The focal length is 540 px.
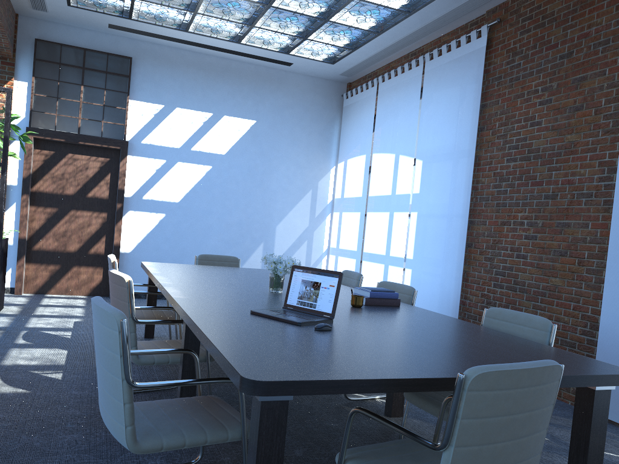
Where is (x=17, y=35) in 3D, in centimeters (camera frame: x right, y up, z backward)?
(-417, 311, -765)

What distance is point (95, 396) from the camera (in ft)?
12.5

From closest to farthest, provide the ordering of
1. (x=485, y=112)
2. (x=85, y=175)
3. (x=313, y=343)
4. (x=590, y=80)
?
(x=313, y=343) → (x=590, y=80) → (x=485, y=112) → (x=85, y=175)

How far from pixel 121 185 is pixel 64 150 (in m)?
0.94

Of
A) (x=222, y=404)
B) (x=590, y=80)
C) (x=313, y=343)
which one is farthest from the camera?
(x=590, y=80)

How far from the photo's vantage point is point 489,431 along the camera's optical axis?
1749 mm

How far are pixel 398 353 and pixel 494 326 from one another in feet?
4.57

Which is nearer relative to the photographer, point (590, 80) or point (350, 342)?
point (350, 342)

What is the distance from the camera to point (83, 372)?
4.33m

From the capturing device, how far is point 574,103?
4.88 m

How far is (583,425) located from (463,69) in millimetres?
4931

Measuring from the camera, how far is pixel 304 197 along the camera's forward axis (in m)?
9.42

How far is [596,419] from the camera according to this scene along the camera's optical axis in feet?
7.80

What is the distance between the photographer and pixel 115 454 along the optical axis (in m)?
2.90

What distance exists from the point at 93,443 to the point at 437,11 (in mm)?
5753

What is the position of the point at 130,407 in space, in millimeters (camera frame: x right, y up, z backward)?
(-702, -606, -2104)

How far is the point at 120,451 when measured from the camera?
2952mm

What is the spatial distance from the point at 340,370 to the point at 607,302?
333 cm

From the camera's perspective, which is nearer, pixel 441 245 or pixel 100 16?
pixel 441 245

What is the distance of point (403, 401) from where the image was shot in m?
3.94

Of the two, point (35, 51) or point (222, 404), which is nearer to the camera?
point (222, 404)

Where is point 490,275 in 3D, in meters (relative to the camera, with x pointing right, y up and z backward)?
(1.94, -0.23, -5.75)

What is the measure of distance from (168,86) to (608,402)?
7.77 m
